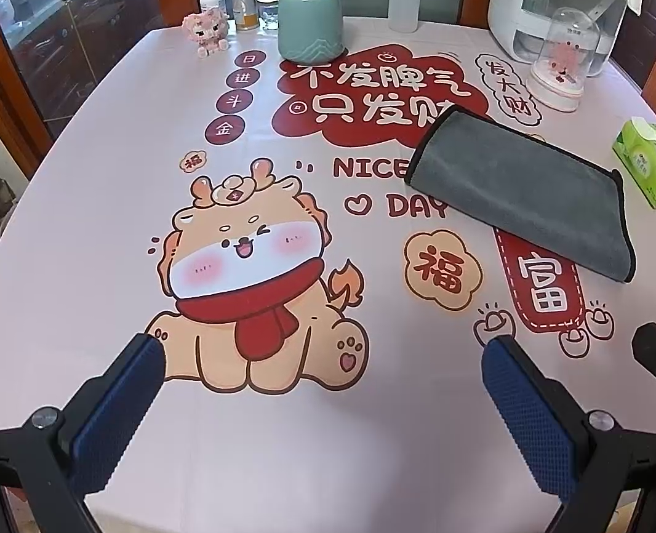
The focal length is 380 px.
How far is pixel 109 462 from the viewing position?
0.072 meters

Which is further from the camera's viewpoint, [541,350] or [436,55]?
[436,55]

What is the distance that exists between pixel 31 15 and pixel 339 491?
5.329 ft

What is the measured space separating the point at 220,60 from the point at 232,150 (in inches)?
10.35

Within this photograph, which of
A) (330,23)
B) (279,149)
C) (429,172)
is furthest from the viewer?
(330,23)

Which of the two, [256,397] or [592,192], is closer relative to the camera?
[256,397]

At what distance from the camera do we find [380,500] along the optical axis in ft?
0.853

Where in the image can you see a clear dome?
(565,59)

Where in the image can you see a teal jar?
(310, 17)

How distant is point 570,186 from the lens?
0.413 meters

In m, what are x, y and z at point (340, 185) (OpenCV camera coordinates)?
(0.014, -0.092, 0.424)

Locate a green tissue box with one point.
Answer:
(655,164)

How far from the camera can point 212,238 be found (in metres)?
0.388

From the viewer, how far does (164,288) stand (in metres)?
0.356

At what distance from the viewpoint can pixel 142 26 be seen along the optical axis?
1.433m

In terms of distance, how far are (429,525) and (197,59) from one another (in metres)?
0.752

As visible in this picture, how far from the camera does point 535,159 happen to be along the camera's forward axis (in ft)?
1.436

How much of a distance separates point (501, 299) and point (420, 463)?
176 millimetres

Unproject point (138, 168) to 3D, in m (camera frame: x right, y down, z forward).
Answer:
(-0.250, -0.124, 0.444)

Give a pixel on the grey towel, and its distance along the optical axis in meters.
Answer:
(518, 189), 0.407 meters

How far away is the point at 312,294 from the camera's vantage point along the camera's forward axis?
1.164 ft
